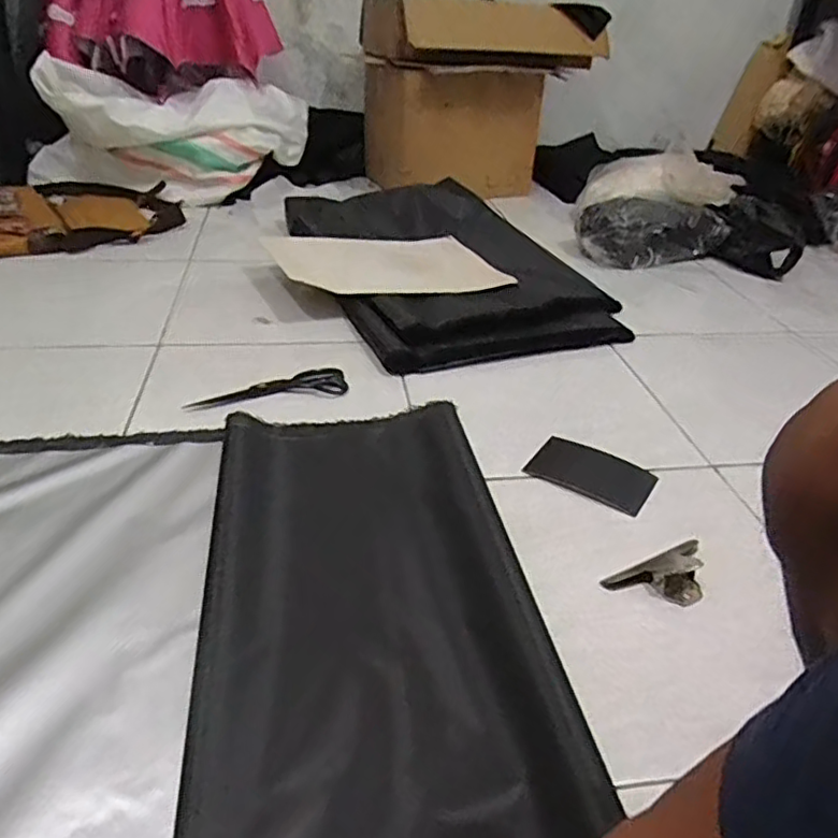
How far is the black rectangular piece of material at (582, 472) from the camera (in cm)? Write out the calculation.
Edge pixels: (536, 452), (649, 497)
Real size across the line of sight ~ 16.6 cm
Size in pixels = sqrt((649 - 536)**2 + (497 - 452)**2) = 122 px
Focal length ~ 650 px
Depth = focal length * real size / size in pixels = 650 * 16.6 / 122 = 88.4 cm
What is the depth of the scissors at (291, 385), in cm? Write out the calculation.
Edge pixels: (184, 405), (348, 389)
Real size across the line of sight ~ 25.3 cm
Size in pixels = sqrt((348 - 184)**2 + (405 - 389)**2) = 165 px
Depth = focal length * real size / size in pixels = 650 * 25.3 / 165 = 99.7 cm
